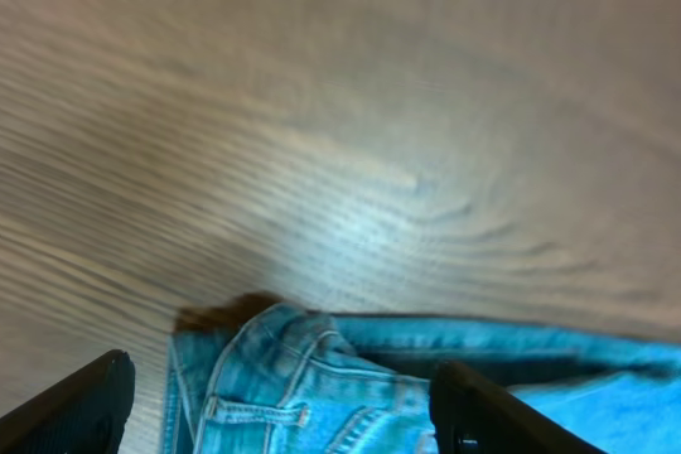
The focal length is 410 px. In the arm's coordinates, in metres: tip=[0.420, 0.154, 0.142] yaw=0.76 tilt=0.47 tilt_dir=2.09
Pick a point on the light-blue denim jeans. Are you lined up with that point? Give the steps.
Light-blue denim jeans: pixel (307, 384)
Spot straight below the gripper: (253, 285)
Gap right in the picture: about 0.024 m
Gap up in the picture: about -0.039 m
Picture right, in the arm's axes = (cos(yaw), sin(yaw)) = (cos(0.76), sin(0.76)) = (0.725, 0.689)
Picture up, in the arm's axes = (-sin(yaw), cos(yaw)) = (-0.689, 0.725)
Move = gap right * picture right + gap up * picture up = 0.024 * (0.725, 0.689) + (-0.039) * (-0.689, 0.725) = (0.044, -0.012) m
New position = tip + move = (0.420, 0.154) + (0.044, -0.012) = (0.464, 0.142) m
Length of the move = sqrt(0.044^2 + (-0.012)^2) = 0.046 m
Lined up (within 0.02 m)? 0.046 >= 0.02, so no
